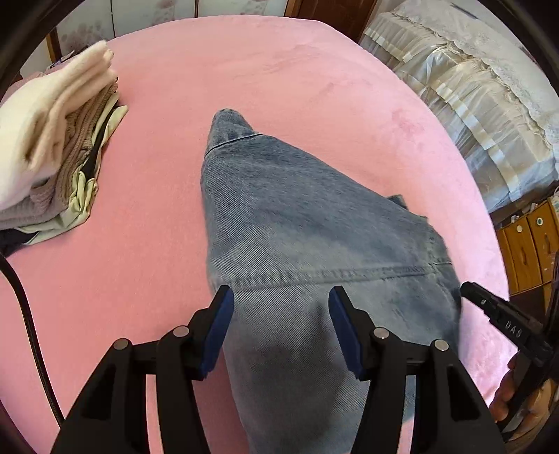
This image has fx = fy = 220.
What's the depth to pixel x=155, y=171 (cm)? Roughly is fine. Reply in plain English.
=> The distance from the camera to pixel x=155, y=171 is 26 cm.
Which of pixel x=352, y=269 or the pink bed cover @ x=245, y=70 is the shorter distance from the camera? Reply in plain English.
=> Of pixel x=352, y=269 and the pink bed cover @ x=245, y=70, the camera is closer to pixel x=352, y=269.
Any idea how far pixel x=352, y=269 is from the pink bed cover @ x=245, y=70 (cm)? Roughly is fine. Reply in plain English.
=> The distance of pixel x=352, y=269 from the pink bed cover @ x=245, y=70 is about 48 cm.
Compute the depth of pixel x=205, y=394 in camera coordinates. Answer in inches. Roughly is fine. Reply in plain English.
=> Along the camera's viewing axis, pixel x=205, y=394 is 7 in out.
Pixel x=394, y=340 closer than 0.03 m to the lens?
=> no
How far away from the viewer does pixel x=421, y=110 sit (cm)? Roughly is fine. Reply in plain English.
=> The estimated depth of pixel x=421, y=110 from the camera is 45 cm.
